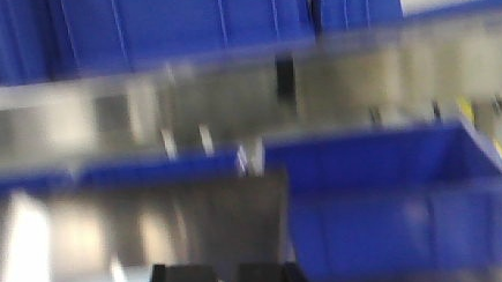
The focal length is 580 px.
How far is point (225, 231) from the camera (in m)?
0.471
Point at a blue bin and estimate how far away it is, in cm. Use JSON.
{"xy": [397, 200], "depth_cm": 104.2}
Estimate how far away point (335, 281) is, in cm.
112.8
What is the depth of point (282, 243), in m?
0.442
